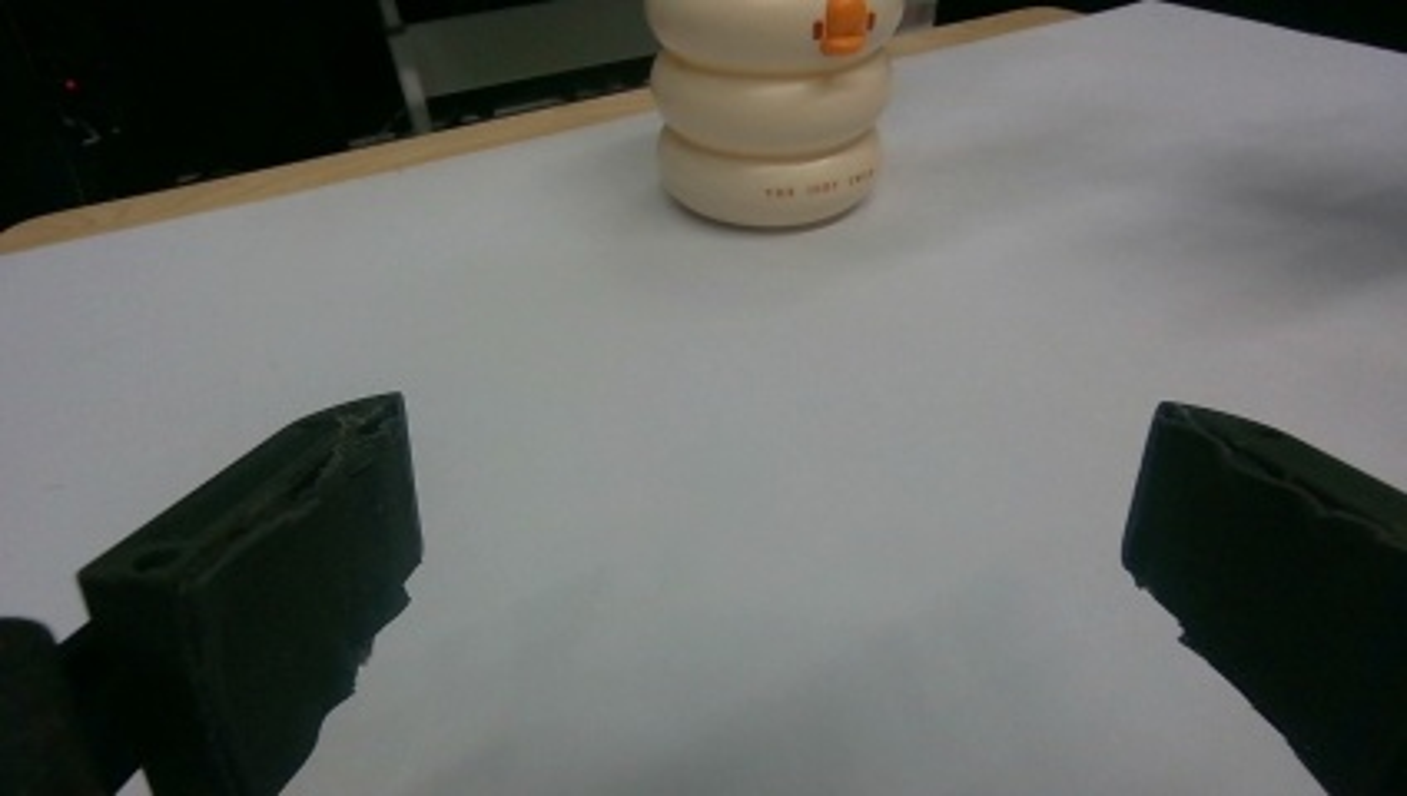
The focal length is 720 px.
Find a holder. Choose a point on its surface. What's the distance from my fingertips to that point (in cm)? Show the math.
Where the fingertips would meet: pixel (764, 446), depth ~ 11.4 cm
Holder: pixel (771, 124), depth ~ 27.8 cm
Forward = object depth - fingertip depth = 27.8 - 11.4 = 16.4 cm
Right of the fingertips ~ 1.7 cm
Down from the fingertips ~ -11.4 cm
Distance = sqrt(forward**2 + right**2 + down**2) = sqrt(16.4**2 + 1.7**2 + (-11.4)**2) = 20.0 cm
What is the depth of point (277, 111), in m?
1.484
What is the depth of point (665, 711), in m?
0.157
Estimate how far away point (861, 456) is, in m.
0.213
